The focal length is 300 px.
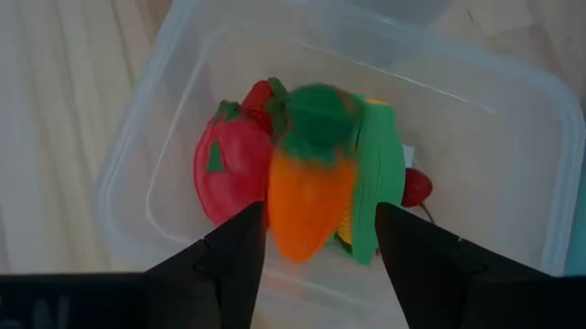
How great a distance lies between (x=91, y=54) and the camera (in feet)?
0.648

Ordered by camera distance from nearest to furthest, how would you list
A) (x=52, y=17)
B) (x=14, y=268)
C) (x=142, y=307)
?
(x=142, y=307) → (x=14, y=268) → (x=52, y=17)

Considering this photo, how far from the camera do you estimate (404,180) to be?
0.479 feet

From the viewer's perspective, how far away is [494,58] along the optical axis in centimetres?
21.5

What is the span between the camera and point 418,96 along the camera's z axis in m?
0.205

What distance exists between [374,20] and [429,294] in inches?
7.74

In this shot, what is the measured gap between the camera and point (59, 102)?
0.627 ft

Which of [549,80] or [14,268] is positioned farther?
[549,80]

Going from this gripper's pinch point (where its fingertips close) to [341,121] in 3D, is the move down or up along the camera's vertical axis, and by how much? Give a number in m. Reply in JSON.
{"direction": "up", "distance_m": 0.039}

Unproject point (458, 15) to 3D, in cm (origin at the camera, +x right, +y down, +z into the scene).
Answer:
(12.2, -11.3, 21.9)

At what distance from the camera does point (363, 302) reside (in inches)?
7.12

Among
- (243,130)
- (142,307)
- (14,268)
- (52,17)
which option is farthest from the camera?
(52,17)

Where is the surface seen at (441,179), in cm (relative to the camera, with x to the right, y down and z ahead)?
(9.8, 0.9, 19.7)

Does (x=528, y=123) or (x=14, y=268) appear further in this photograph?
(x=528, y=123)

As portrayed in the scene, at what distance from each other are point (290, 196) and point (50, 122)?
0.175 m

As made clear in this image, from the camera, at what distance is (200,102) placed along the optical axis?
0.196m

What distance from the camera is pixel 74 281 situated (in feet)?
0.116

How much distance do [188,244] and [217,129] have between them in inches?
3.27

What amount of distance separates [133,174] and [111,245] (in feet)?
0.147

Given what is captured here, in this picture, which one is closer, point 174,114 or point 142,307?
point 142,307

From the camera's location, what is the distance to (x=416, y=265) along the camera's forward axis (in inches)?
3.04

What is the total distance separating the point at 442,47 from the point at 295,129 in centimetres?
15.6

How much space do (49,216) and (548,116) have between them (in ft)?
1.109

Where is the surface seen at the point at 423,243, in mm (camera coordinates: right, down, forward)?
(32, 19, 73)

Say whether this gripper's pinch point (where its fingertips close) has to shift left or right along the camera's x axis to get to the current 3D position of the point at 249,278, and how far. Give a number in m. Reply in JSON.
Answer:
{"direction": "left", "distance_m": 0.023}

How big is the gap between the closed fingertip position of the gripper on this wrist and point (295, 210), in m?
0.014

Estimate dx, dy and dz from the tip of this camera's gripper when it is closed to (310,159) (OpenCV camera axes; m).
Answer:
(-0.004, -0.022, 0.010)
